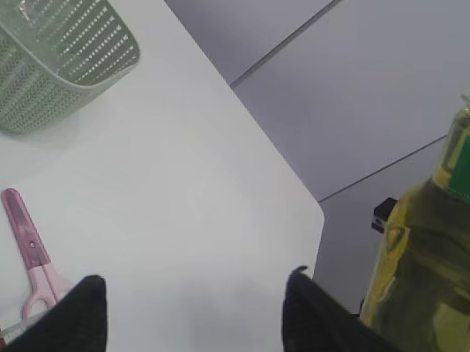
(1) How far ahead of the fingertips is the basket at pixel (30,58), measured along the gripper's pointing direction? Reply in plain English.
Solution: 224 mm ahead.
(2) Relative to the gripper's current aim, how far over and up or down is the basket? Reply in plain English.
Solution: Slide 116 mm left and 50 mm up.
